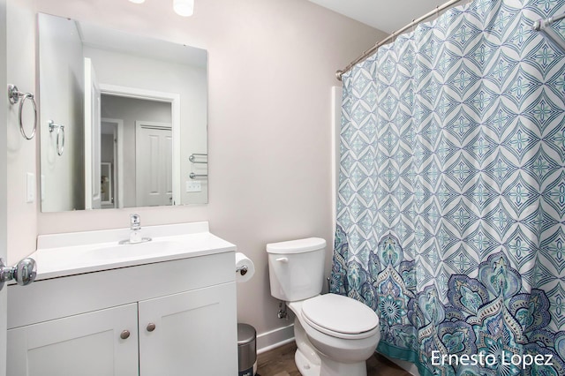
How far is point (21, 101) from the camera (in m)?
1.033
